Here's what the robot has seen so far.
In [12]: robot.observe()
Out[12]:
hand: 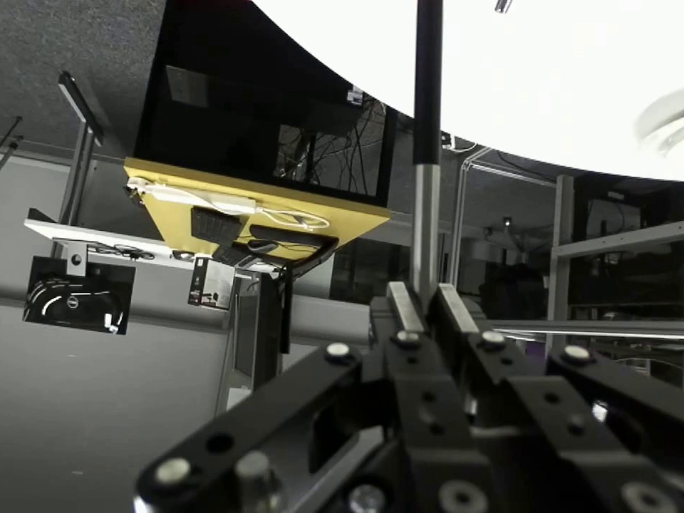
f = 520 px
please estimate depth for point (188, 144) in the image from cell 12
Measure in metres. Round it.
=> About 1.3 meters.
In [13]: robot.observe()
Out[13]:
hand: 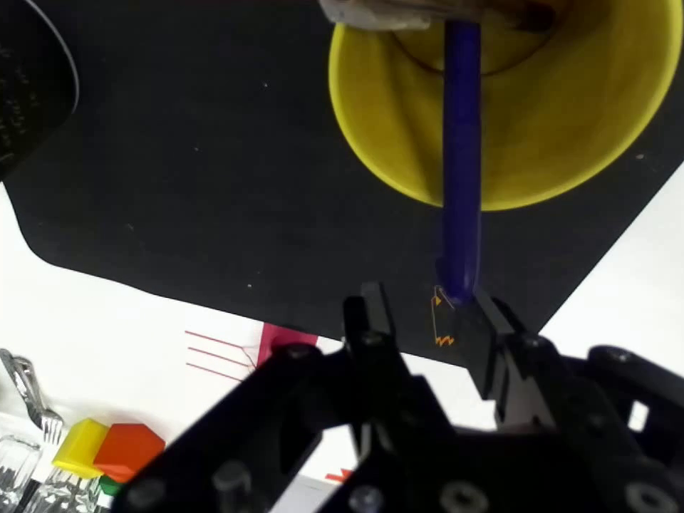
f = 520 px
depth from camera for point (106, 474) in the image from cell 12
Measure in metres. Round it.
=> Somewhere near 3.3 meters.
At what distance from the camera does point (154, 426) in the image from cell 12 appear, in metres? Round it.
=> 3.4 meters, roughly.
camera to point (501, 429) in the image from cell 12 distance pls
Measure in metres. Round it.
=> It's about 0.1 meters away.
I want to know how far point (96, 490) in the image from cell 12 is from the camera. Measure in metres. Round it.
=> Its depth is about 3.3 meters.
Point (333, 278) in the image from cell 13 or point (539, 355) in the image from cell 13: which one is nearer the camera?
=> Closer: point (539, 355) in the image from cell 13
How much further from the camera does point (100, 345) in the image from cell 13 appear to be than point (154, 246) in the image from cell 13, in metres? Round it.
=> Something like 0.1 meters.
